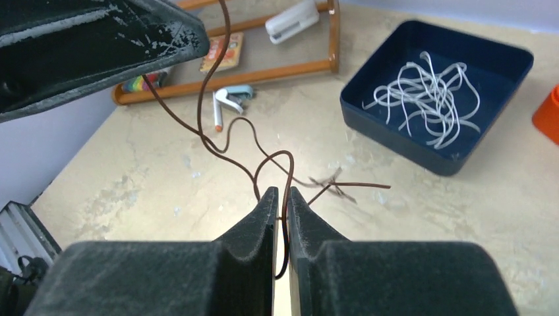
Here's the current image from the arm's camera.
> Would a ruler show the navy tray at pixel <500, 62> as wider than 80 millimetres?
Yes.
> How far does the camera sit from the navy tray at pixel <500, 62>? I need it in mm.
393
